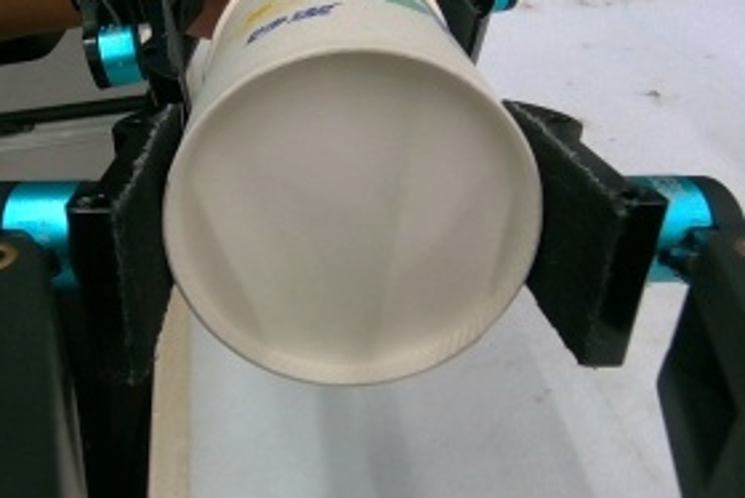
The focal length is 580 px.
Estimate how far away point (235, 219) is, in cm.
8.5
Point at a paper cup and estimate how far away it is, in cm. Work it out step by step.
Pixel: (355, 198)
Edge pixels: (179, 279), (482, 80)
Size in pixels = sqrt((482 - 179)**2 + (279 - 80)**2) = 363 px
Real size ~ 5.3 cm
Distance from the camera = focal length * real size / size in pixels = 580 * 5.3 / 363 = 8.5 cm
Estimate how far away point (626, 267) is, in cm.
7.3
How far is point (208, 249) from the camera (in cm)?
8.8
